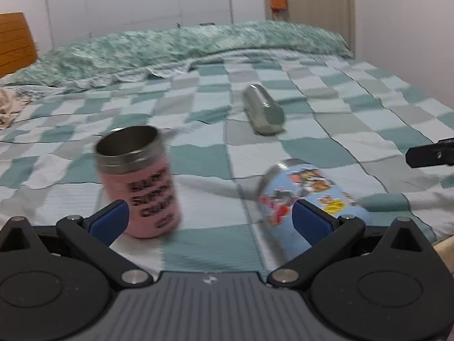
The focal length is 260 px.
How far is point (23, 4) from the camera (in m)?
1.492
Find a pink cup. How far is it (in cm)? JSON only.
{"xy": [140, 183], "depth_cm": 23.7}
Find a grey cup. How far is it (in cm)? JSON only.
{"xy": [264, 111], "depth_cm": 46.0}
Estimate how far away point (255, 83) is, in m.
0.780
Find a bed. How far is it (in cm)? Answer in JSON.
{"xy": [212, 156], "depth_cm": 41.8}
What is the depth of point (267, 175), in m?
0.250
